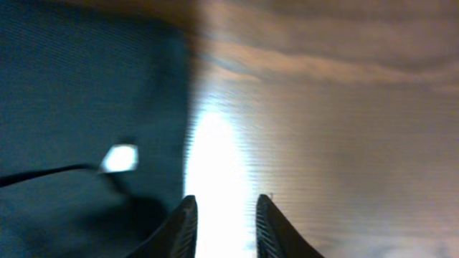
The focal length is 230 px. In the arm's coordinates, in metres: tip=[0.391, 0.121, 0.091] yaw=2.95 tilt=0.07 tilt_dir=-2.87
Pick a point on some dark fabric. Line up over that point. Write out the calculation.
Dark fabric: at (95, 64)
Going straight down, the gripper lands at: (220, 122)
Error right in the picture ≈ -0.086 m
Error up in the picture ≈ 0.046 m
Picture right, in the arm's axes = (cos(yaw), sin(yaw)) = (cos(2.95), sin(2.95)) = (-0.982, 0.190)
Picture up, in the arm's axes = (-sin(yaw), cos(yaw)) = (-0.190, -0.982)
Move = error right · picture right + error up · picture up = -0.086 · (-0.982, 0.190) + 0.046 · (-0.190, -0.982) = (0.076, -0.062) m
Goal = tip + move = (0.391, 0.121) + (0.076, -0.062) = (0.467, 0.059) m
Length of the move = √(0.076² + (-0.062)²) = 0.098 m
Lined up to begin with (within 0.02 m)? 0.098 ≥ 0.02, so no
